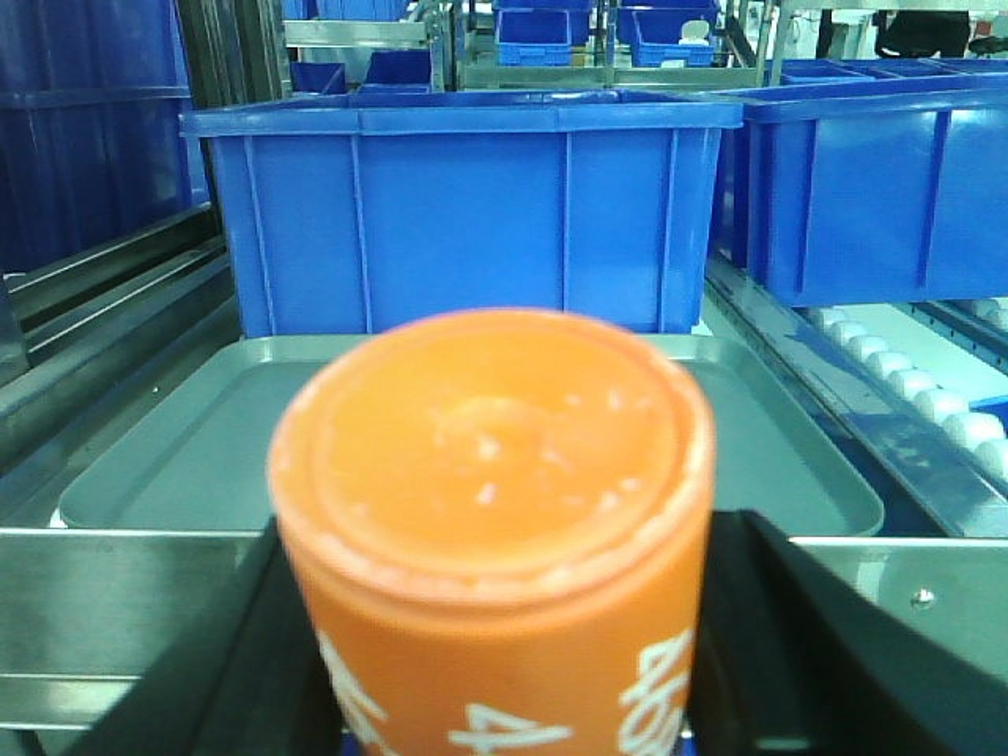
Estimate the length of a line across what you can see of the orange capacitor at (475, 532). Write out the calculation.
Real size ≈ 4.4 cm
Endpoints: (279, 532), (709, 532)
Size in the image = 709 - 279 = 430 px
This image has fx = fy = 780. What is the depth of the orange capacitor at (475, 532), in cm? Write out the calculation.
Depth = focal length × real size / size in the image = 780 × 4.4 / 430 = 8.0 cm
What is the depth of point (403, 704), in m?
0.078
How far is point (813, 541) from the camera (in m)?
0.301
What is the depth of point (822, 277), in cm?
65.4
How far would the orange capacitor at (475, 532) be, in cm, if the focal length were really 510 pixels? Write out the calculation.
Depth = focal length × real size / size in the image = 510 × 4.4 / 430 = 5.2 cm
